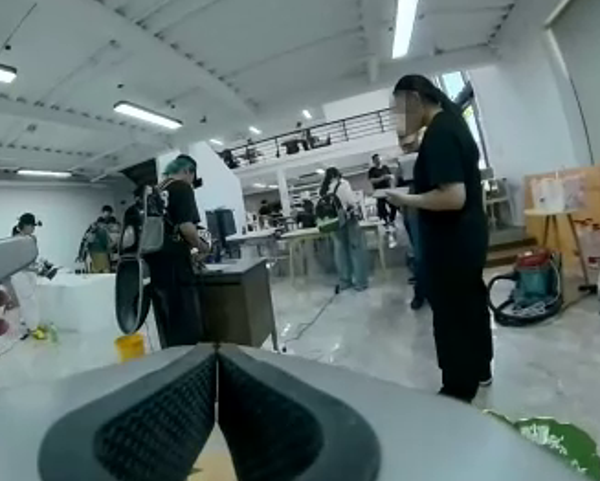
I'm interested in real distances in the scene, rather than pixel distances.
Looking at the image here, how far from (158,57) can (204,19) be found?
610 millimetres

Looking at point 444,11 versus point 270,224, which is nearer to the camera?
point 444,11

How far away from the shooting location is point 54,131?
9.391ft

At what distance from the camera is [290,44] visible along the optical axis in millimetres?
2670

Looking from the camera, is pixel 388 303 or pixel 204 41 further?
pixel 388 303

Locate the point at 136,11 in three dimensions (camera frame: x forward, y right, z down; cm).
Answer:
(149.8, -118.9, -183.6)

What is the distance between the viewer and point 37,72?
1.615m

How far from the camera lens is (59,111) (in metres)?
2.425

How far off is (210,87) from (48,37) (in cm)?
195.9

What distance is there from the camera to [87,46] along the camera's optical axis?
1.629 metres

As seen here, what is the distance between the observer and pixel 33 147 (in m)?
3.109

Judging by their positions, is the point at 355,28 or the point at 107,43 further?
the point at 355,28

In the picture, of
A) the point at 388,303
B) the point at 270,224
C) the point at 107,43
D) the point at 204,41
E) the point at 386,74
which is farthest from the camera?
the point at 270,224

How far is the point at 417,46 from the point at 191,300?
13.075 ft

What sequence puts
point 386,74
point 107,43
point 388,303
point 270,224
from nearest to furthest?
point 107,43 < point 388,303 < point 386,74 < point 270,224

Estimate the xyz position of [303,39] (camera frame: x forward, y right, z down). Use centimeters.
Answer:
(262.0, 15.5, -215.8)

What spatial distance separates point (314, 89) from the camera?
394.9 cm

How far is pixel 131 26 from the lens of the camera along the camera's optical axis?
1.583 metres

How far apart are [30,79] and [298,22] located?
2.883m

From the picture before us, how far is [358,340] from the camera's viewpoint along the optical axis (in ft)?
7.294

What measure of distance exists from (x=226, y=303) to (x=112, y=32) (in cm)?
231.7

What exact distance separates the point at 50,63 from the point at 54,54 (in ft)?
0.545

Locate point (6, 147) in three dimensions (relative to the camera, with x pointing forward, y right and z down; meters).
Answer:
(2.696, -4.668, -1.436)
